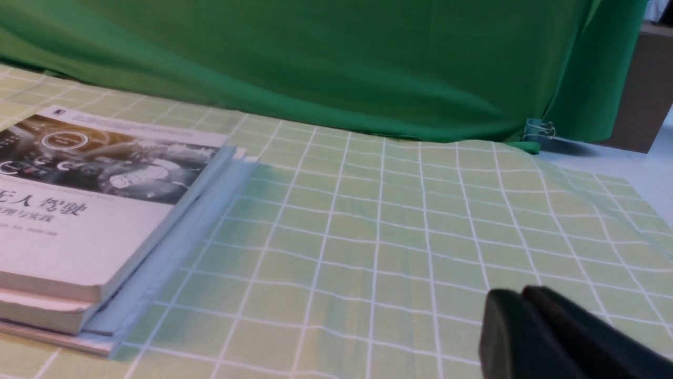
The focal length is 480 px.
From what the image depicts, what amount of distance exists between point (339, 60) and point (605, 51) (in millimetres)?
311

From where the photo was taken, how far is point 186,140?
441 millimetres

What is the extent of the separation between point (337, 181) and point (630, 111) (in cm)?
41.9

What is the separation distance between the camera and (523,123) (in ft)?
1.996

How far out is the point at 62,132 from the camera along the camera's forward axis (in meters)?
0.430

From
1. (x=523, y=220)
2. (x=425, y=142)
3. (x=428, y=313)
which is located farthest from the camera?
(x=425, y=142)

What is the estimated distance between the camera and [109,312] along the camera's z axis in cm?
28.6

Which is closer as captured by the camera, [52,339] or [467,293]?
[52,339]

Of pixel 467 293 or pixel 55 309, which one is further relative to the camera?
pixel 467 293

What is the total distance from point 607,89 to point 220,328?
52.2 cm

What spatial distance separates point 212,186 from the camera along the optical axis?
42.5 centimetres

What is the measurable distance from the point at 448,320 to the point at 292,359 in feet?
0.372

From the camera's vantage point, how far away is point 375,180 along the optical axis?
0.499 m

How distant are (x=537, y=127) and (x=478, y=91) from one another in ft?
0.293

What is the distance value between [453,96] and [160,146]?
352 millimetres

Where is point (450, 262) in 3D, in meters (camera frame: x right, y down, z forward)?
(0.086, 0.053, 0.394)

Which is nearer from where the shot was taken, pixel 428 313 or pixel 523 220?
pixel 428 313

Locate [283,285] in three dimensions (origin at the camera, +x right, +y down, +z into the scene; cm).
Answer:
(-4.6, 6.4, 34.8)

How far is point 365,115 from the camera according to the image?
616mm

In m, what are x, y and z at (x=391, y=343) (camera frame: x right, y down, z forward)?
(0.029, 0.095, 0.312)

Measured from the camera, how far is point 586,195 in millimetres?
533

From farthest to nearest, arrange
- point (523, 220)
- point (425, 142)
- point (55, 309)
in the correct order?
point (425, 142) > point (523, 220) > point (55, 309)

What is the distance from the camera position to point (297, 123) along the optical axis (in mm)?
600
